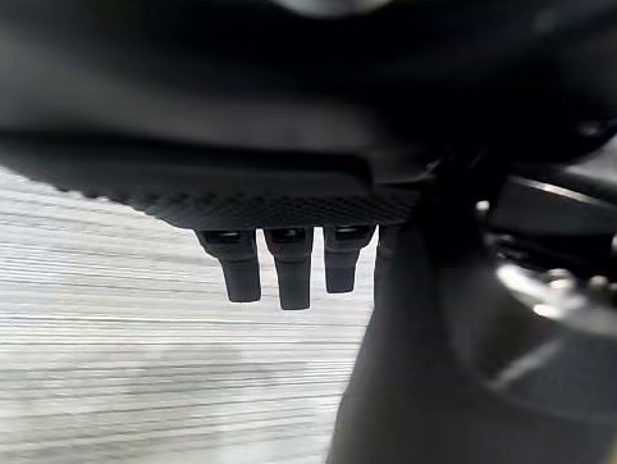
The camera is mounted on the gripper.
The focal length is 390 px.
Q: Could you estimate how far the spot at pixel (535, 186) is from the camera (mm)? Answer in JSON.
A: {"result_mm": 55}
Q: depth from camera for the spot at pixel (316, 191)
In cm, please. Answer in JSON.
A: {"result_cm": 6.9}
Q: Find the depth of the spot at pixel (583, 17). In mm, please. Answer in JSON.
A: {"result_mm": 43}
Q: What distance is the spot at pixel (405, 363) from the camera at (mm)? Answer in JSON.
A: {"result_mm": 65}
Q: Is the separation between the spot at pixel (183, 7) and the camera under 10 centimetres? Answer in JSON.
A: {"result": true}
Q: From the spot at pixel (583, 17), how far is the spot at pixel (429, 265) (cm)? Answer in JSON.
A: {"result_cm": 3.6}
